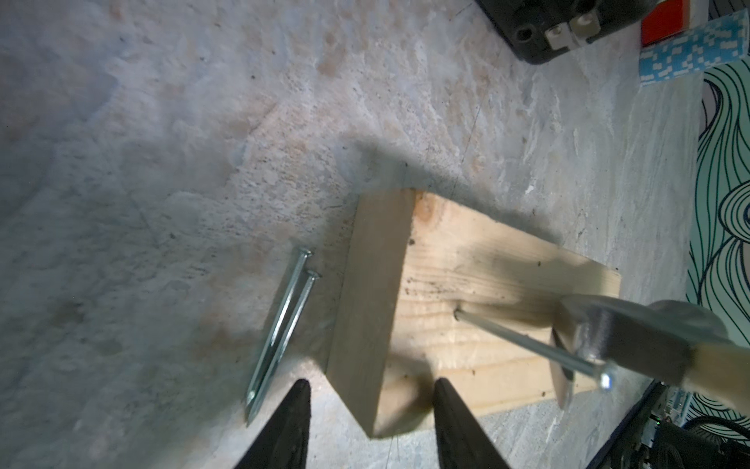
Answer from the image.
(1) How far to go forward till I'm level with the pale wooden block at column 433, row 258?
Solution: 1.7 centimeters
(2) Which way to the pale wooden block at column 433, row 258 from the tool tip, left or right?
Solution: Right
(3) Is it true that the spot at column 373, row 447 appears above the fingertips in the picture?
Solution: No
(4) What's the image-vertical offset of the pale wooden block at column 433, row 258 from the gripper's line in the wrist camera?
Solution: 4.1 centimeters up
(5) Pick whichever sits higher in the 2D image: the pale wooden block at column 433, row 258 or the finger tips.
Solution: The pale wooden block at column 433, row 258
